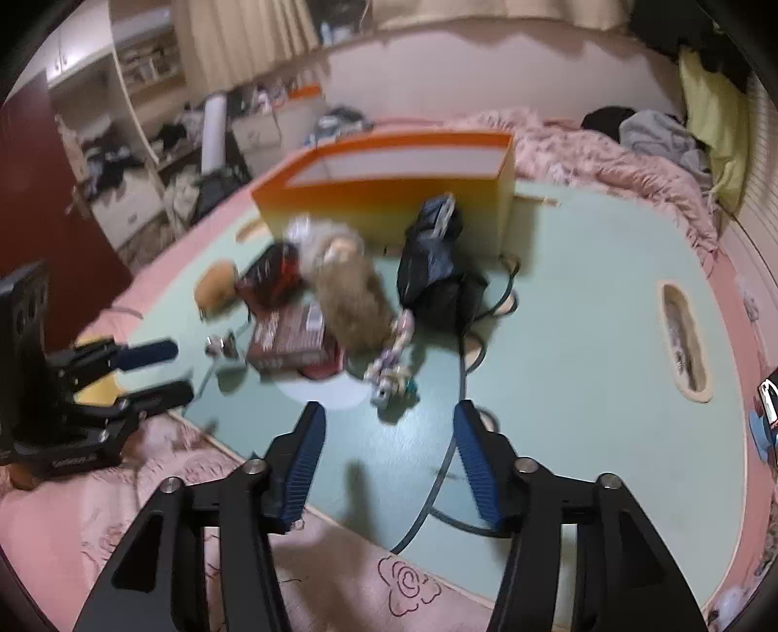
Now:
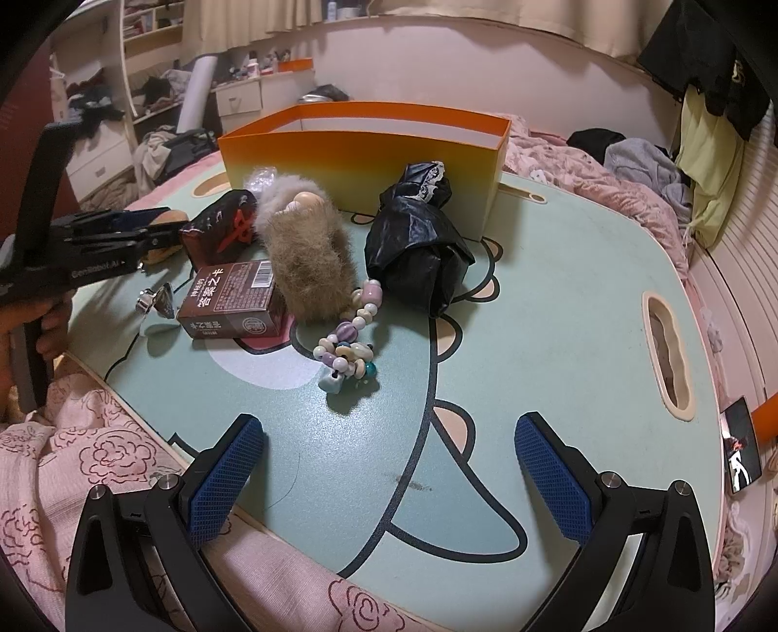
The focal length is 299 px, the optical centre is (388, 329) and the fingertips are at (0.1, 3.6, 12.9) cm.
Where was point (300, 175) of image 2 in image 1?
[331, 219]
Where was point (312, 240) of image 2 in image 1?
[351, 287]
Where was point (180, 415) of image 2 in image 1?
[257, 438]
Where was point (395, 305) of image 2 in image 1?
[427, 329]
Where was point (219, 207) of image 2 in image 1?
[265, 260]
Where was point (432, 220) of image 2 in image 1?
[448, 254]
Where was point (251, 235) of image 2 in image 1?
[297, 280]
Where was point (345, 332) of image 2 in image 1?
[387, 358]
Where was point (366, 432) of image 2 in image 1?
[410, 437]
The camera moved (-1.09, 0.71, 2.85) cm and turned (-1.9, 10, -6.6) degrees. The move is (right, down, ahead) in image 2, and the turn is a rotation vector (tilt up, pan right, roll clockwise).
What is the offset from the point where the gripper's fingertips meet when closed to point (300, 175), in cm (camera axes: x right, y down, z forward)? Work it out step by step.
Match in image 1: (331, 219)
Lens distortion: too large to triangulate
Depth ≈ 20.3 cm
Right of the camera ≈ -6.9 cm
Down from the camera ≈ -12.0 cm
From the fingertips = (right, down, depth) − fingertips = (-6.9, -12.0, 20.3) − (0.1, 3.6, 12.9) = (-7.0, -15.6, 7.4) cm
Between the fingers? no
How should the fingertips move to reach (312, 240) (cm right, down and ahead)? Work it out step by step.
Match in image 1: (351, 287)
Lens distortion: too large to triangulate
Depth ≈ 11.9 cm
Right of the camera ≈ -3.2 cm
Down from the camera ≈ -3.7 cm
From the fingertips = (right, down, depth) − fingertips = (-3.2, -3.7, 11.9) − (0.1, 3.6, 12.9) = (-3.3, -7.3, -1.0) cm
Between the fingers? no
